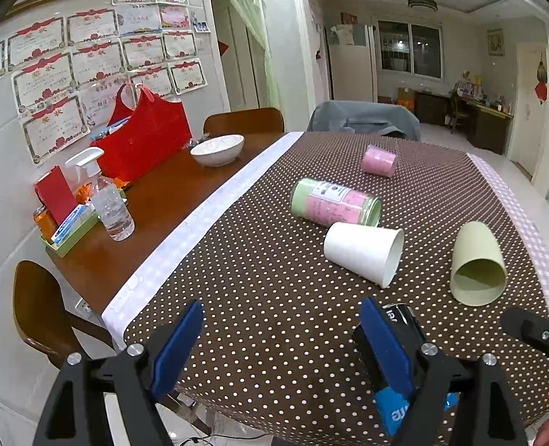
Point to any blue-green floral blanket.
Not in the image
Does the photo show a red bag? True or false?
True
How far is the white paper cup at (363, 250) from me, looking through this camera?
Approx. 0.252 m
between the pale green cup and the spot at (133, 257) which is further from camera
The spot at (133, 257)
